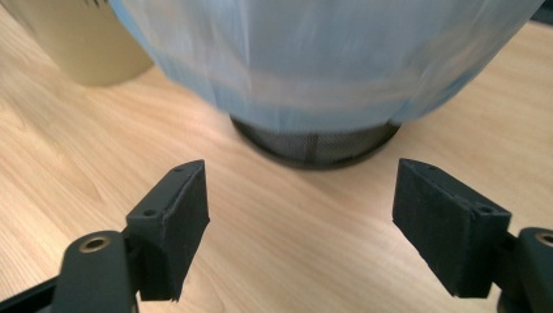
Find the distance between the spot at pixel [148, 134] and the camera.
I'd say 30.0 cm.
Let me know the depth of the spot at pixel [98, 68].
The camera is 32.2 cm from the spot at pixel [98, 68].
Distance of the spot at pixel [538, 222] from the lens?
Looks like 23.5 cm.
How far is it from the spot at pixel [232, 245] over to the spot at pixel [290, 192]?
Looks like 6.8 cm.
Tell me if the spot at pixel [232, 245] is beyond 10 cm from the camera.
yes
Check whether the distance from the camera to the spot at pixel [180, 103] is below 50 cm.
yes
